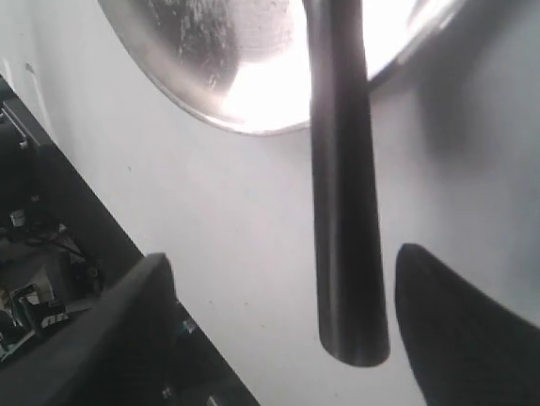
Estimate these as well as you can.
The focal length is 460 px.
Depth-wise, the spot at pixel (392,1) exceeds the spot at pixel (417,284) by 2.5 centimetres.
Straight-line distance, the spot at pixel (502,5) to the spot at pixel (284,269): 14.4 centimetres.
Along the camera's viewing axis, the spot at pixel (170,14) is 21.2 centimetres out.
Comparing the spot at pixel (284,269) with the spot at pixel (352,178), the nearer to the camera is the spot at pixel (352,178).
